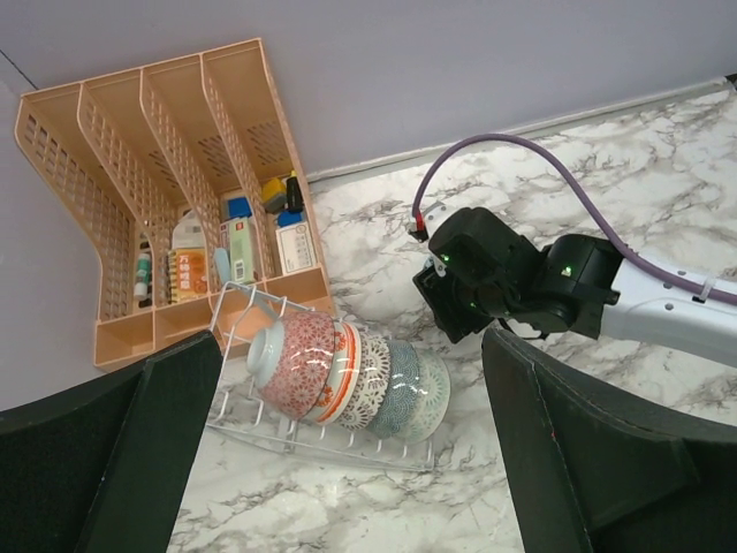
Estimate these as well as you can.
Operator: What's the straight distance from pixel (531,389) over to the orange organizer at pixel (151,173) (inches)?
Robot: 30.3 inches
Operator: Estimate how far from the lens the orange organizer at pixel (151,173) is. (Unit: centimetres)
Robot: 73.2 centimetres
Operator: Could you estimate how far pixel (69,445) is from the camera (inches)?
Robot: 3.1 inches
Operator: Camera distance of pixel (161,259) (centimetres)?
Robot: 70.2 centimetres
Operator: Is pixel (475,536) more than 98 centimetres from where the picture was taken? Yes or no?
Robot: No
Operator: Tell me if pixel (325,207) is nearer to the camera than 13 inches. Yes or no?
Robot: No
